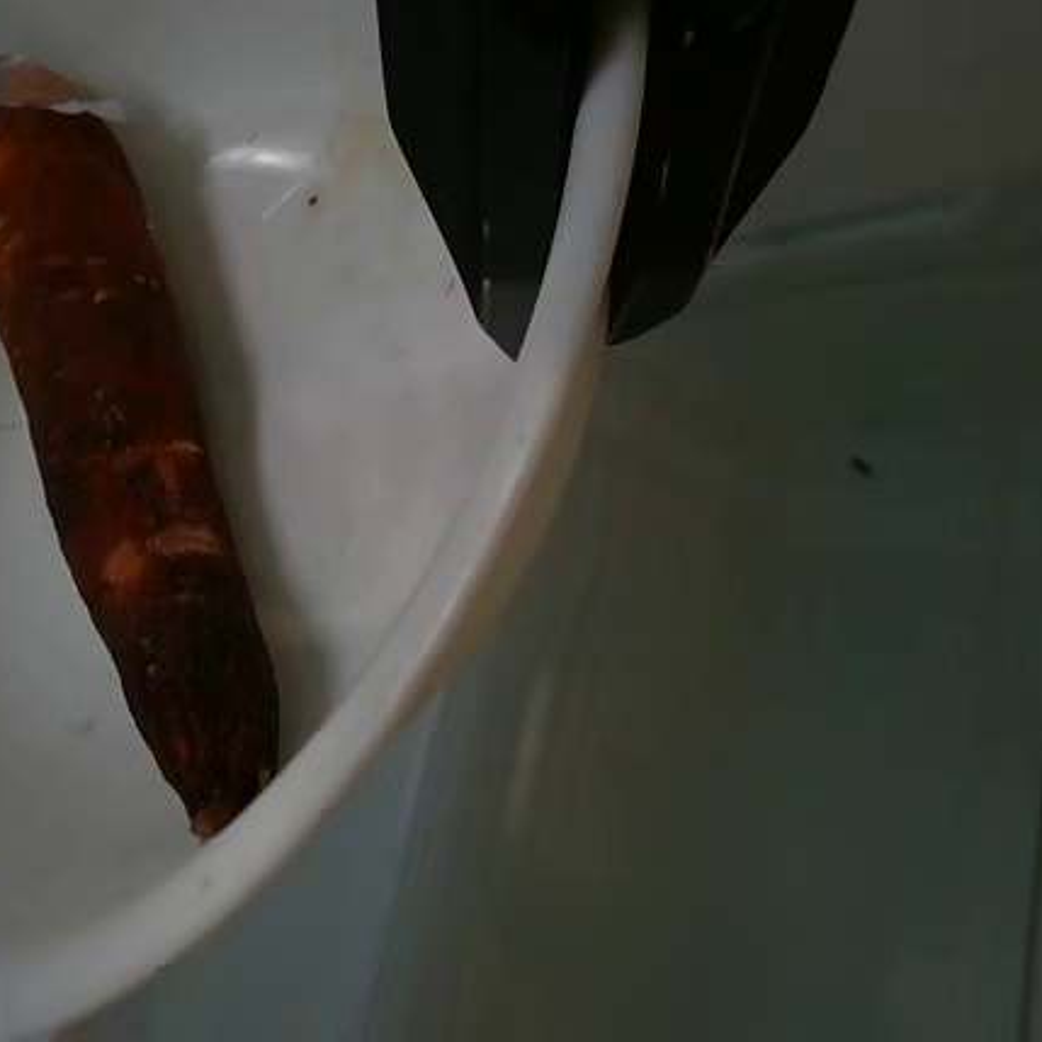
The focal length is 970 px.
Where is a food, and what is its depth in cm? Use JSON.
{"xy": [69, 263], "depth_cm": 13.2}
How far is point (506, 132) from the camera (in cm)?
6.7
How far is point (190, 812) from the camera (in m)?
0.10
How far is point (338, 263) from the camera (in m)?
0.14
